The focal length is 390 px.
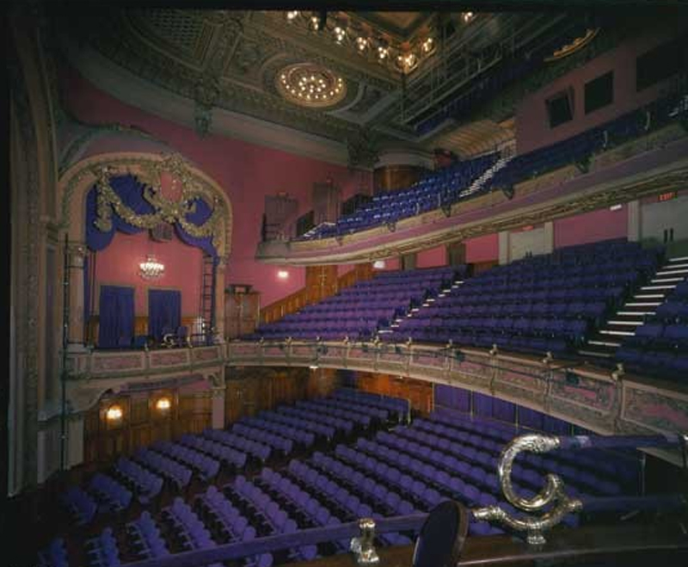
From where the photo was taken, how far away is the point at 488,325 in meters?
6.29

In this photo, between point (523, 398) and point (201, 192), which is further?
point (201, 192)

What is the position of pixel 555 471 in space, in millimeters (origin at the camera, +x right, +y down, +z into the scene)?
(2498, 2219, 4602)

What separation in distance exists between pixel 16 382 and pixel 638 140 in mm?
8900

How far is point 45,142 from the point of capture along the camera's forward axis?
5.82 m

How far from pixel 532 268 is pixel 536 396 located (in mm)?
4098

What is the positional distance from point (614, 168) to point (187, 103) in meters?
8.94

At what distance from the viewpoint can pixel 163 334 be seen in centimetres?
888

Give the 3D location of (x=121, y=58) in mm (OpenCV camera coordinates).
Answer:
(-4518, -4580, 7938)

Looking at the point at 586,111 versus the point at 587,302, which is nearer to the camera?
the point at 587,302

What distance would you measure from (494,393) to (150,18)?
878 centimetres

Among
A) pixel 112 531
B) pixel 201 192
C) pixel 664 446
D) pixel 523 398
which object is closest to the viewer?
pixel 664 446

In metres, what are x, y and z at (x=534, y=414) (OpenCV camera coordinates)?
(3.20, 2.19, 6.55)

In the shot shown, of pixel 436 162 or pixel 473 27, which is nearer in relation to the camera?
pixel 473 27

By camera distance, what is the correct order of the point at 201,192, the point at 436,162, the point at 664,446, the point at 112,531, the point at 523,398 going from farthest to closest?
the point at 436,162 > the point at 201,192 > the point at 112,531 > the point at 523,398 > the point at 664,446

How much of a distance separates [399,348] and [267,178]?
264 inches

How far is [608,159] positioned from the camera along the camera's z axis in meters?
5.70

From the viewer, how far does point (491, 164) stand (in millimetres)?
10531

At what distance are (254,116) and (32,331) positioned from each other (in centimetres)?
751

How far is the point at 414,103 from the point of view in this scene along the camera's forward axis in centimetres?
1004

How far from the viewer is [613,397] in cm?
335

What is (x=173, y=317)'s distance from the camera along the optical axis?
922 centimetres

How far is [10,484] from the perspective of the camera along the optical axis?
194 inches
